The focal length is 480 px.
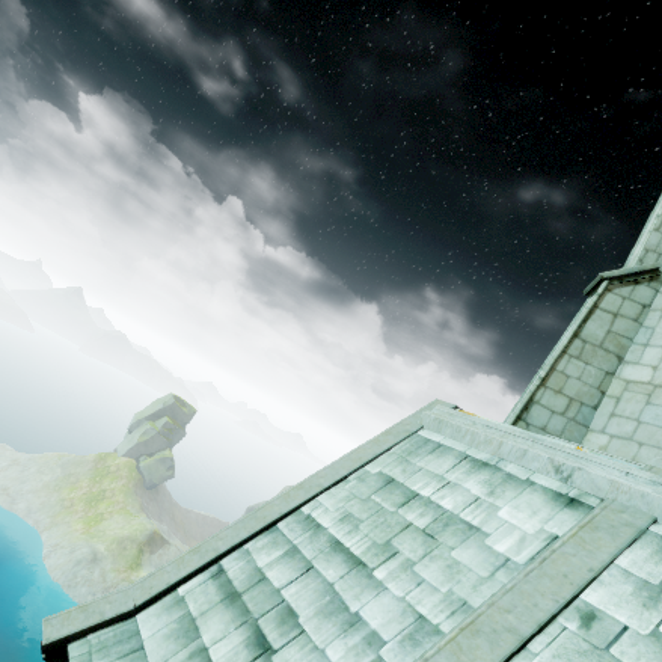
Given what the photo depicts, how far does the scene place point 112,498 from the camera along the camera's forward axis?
74.9 m

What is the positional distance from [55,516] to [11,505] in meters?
6.90

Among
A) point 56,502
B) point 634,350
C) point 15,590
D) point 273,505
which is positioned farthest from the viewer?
point 56,502

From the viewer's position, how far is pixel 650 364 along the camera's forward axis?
342 inches

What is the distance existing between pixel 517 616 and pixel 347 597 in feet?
6.48

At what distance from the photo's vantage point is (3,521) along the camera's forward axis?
66.4 metres

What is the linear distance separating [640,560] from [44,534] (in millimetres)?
81535

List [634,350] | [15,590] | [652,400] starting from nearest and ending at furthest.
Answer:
[652,400] → [634,350] → [15,590]

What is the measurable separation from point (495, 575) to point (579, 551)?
3.18ft

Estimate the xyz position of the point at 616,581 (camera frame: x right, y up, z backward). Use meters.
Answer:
(2.97, -2.66, -4.93)

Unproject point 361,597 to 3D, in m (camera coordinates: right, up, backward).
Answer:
(0.36, -3.33, -5.60)

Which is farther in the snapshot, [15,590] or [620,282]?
[15,590]

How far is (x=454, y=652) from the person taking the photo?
4563 millimetres

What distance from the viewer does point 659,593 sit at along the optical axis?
468 cm

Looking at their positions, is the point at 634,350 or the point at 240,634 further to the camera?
the point at 634,350

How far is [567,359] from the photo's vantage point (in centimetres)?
920

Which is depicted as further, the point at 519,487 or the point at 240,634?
the point at 519,487

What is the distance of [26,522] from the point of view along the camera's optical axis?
222 ft

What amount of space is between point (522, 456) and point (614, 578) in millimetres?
2312

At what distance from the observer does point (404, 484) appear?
7.46 m

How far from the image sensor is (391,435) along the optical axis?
29.2ft

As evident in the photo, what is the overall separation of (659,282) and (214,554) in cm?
921

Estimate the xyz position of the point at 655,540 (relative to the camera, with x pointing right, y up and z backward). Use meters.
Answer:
(3.56, -2.36, -5.27)
